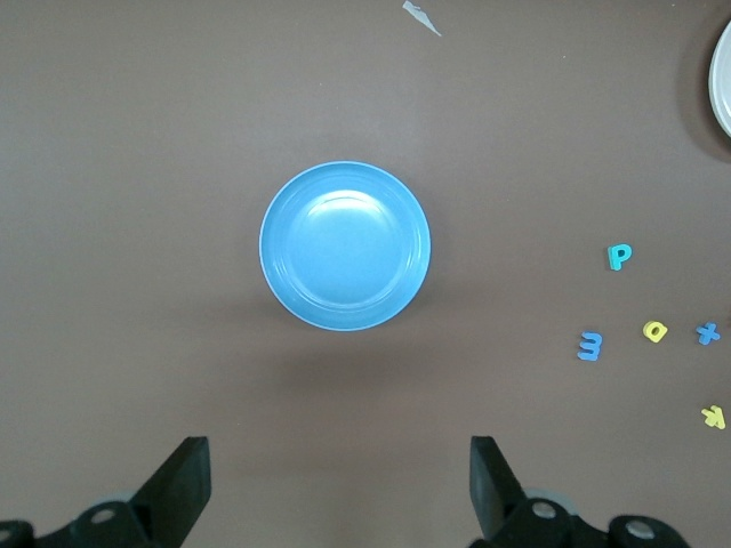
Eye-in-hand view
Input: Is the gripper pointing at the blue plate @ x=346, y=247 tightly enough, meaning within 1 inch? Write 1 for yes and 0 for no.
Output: 0
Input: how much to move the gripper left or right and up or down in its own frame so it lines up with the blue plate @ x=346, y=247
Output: 0.017 meters to the left, then 0.068 meters up.
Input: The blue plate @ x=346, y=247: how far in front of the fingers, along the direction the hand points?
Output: About 0.373 meters.
